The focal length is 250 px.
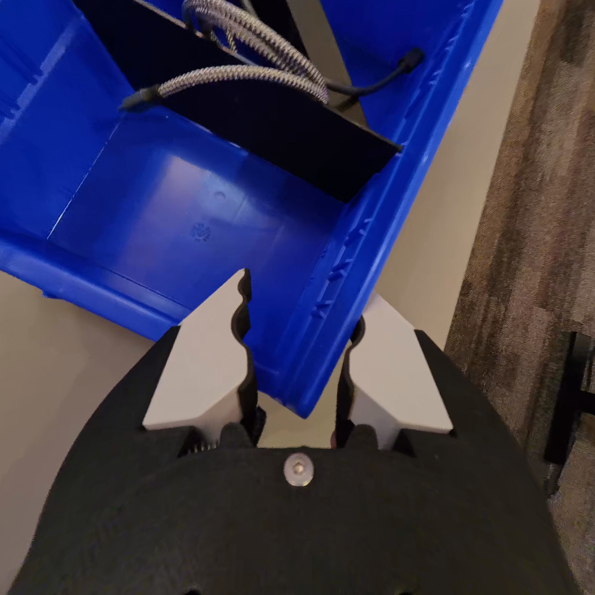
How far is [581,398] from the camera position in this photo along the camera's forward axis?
101.6cm

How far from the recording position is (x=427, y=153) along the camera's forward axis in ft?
0.35

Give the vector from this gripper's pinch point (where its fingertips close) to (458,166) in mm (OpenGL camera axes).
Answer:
(140, 100, -66)

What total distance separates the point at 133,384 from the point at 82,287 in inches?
3.87

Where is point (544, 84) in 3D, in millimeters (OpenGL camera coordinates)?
(1156, 996, -1169)

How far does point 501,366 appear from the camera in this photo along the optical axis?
1.06m

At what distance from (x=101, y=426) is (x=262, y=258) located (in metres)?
0.15

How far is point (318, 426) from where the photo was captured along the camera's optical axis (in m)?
0.20

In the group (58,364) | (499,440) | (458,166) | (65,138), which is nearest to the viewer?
(499,440)

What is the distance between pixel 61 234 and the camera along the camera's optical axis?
179 mm

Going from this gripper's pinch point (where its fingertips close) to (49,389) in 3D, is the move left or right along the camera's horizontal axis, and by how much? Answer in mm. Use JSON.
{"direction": "left", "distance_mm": 177}

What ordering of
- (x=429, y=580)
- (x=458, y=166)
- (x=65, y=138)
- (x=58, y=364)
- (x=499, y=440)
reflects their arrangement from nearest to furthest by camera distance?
(x=429, y=580) → (x=499, y=440) → (x=65, y=138) → (x=58, y=364) → (x=458, y=166)

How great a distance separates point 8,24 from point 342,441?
0.950 feet

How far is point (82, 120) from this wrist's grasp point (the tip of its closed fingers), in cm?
17.4

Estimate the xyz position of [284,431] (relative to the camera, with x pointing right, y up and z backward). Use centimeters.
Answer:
(-1.0, -10.3, -19.2)

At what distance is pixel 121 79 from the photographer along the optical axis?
0.17 meters

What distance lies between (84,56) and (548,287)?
1569mm

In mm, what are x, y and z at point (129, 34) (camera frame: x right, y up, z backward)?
(-92, 144, -137)

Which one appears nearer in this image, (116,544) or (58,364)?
(116,544)

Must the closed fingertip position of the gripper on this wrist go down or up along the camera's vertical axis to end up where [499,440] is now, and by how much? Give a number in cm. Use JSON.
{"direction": "down", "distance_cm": 4.8}

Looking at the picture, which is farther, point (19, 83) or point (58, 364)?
point (58, 364)

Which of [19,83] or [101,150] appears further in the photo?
[101,150]

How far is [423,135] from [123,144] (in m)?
0.21

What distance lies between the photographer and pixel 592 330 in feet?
3.65

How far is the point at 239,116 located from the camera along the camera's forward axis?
162 millimetres

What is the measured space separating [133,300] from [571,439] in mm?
1652

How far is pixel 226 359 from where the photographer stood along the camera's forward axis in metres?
0.08
